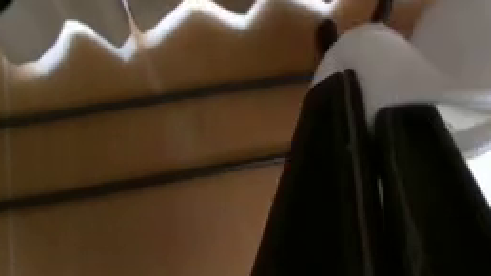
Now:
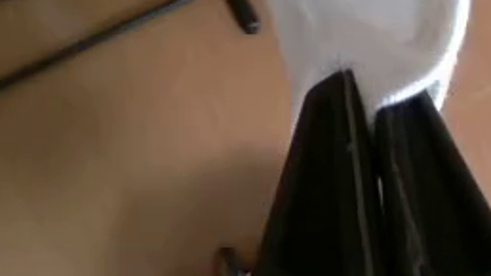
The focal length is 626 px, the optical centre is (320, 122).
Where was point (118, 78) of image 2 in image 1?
[216, 217]
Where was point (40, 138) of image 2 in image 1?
[120, 255]
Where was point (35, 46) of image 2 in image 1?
[147, 162]
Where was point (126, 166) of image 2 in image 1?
out of view
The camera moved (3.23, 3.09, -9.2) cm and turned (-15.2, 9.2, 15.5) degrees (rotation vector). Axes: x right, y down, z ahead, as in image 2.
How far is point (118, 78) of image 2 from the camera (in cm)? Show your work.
In image 1: (216, 217)
Lens distortion: small
Corrected for the turn = (216, 217) rotated by (15.2, -9.2, -15.5) degrees = (119, 91)
Shift in y = 91 - 78 = 13 px
Pixels from centre = 91 - 122 = -31 px
Depth = (focal length × move down - pixels from centre × move ahead) / shift = (626 × 3.09 - (-31) × (-9.2)) / 13 = (1934.34 - 285.2) / 13 = 1649.14 / 13 = 126.9 cm
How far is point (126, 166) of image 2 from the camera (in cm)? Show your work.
In image 1: out of view, so can't triangulate
Depth by eye ≈ 124.4 cm
